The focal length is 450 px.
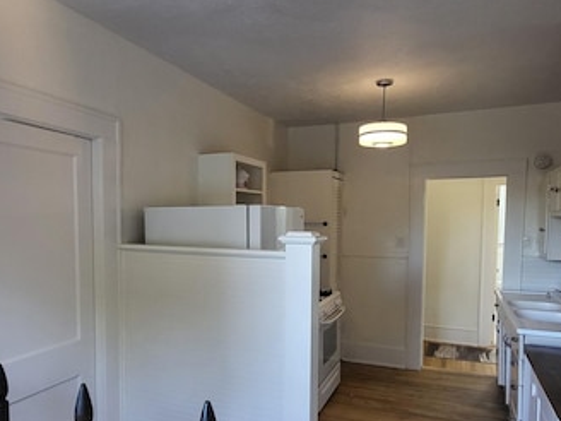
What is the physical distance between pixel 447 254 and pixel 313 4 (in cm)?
414

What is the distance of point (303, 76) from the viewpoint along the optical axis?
327cm

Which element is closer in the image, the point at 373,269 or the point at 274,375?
the point at 274,375

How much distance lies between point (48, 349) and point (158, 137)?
1.44 metres

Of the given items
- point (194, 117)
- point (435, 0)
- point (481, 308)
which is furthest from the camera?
point (481, 308)

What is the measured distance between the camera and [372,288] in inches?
184

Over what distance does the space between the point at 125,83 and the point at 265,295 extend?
150 centimetres

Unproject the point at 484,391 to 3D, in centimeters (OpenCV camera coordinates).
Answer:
(182, 162, 388)

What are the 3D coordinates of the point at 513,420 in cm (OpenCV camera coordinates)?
(149, 135, 277)

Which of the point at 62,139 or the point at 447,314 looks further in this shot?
the point at 447,314

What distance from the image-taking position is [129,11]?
7.64ft

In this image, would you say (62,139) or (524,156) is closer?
(62,139)

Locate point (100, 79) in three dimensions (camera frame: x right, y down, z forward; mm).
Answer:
(-980, -699, 2515)

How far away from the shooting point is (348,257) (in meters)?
4.75

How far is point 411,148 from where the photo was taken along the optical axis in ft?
14.8

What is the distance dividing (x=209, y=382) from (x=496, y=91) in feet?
10.1

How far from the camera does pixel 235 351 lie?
7.57 feet

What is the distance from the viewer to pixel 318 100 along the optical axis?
387 cm

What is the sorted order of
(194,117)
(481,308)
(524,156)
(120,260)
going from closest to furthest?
(120,260)
(194,117)
(524,156)
(481,308)

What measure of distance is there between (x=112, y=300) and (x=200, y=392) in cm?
74

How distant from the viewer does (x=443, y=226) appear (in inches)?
218

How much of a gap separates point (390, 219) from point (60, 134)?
324cm

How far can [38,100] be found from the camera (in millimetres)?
2165
